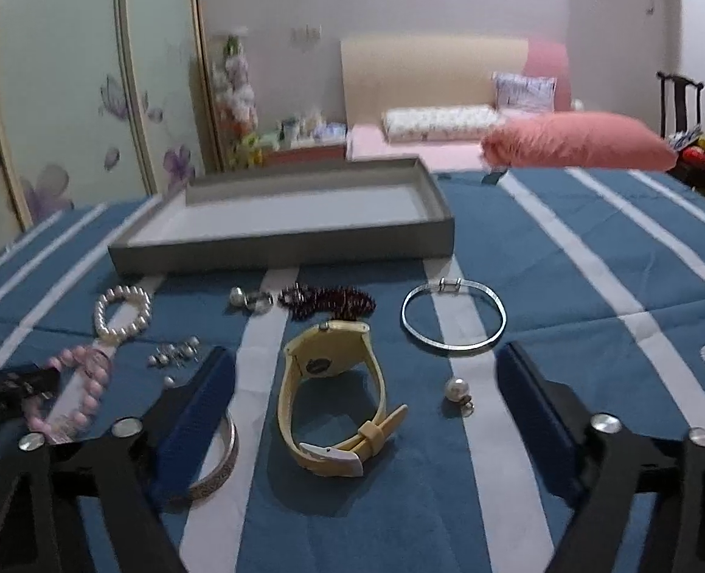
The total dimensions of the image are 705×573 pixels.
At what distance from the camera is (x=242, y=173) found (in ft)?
1.564

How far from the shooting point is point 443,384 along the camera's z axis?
19.8 centimetres

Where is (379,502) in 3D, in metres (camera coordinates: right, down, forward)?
(0.011, 0.095, 0.145)

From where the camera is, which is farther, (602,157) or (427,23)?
(427,23)

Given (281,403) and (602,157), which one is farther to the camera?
(602,157)

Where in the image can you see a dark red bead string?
(328,302)

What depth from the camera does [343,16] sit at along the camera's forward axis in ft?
5.976

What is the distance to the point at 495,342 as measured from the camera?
8.64 inches

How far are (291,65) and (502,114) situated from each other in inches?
51.32

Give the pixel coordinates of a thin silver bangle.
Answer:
[456, 319]

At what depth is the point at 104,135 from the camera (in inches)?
46.34

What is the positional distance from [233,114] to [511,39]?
1.782 m

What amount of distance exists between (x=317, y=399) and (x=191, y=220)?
32.8 centimetres

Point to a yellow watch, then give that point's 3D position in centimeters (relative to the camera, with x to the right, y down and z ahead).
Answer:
(334, 401), at (-1.0, 6.2, 19.7)

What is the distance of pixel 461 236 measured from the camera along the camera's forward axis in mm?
338

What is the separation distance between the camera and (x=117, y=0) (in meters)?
1.021

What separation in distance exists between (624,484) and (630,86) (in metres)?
3.078

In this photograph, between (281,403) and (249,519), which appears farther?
(281,403)

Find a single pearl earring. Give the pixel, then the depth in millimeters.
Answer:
[456, 390], 183 millimeters

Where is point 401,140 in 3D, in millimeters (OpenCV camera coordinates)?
(246, -728, 1776)

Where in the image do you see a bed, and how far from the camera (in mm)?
(550,139), 1058 mm

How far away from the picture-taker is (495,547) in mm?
118
